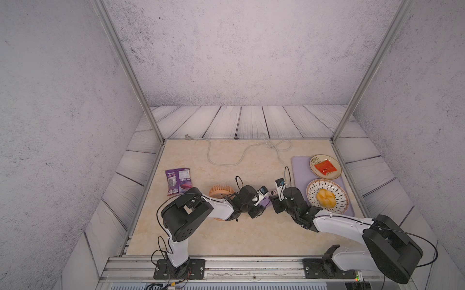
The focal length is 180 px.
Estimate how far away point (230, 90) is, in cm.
100.1
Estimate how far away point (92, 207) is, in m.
0.682
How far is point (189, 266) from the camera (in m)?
0.747
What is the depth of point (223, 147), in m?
1.204
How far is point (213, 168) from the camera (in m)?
1.087
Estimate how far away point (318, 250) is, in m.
0.798
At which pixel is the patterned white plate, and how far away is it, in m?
(317, 184), 0.983 m
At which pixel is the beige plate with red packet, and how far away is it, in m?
(325, 166), 1.064 m
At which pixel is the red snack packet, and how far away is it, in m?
(325, 167), 1.052 m
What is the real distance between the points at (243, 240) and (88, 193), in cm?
64.0
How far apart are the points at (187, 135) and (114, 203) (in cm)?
59.3
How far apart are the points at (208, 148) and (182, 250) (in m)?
0.678
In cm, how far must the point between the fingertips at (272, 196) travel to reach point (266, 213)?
9.6
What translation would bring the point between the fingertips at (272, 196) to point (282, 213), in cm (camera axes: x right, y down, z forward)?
4.8, 8.9, 0.8
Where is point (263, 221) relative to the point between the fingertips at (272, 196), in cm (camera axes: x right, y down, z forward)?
-4.9, 11.7, -1.9
